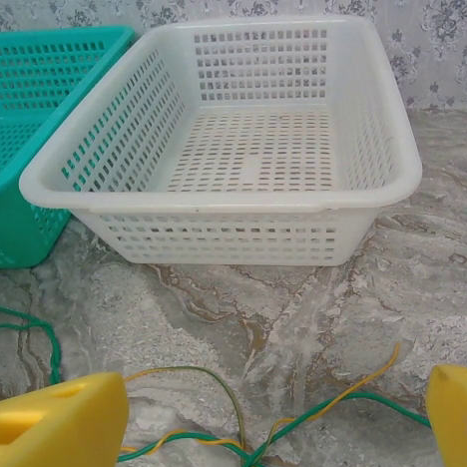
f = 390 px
- Does the white basket seen at (237, 142) fit in 200 millimetres of space side to side? Answer yes or no.
- No
- I'd like to know the distance between the white basket seen at (237, 142) and the teal basket seen at (18, 82).
- Approximately 323 millimetres
- If I'm looking through this camera, how far away is the white basket seen at (237, 142)?
- Approximately 457 millimetres
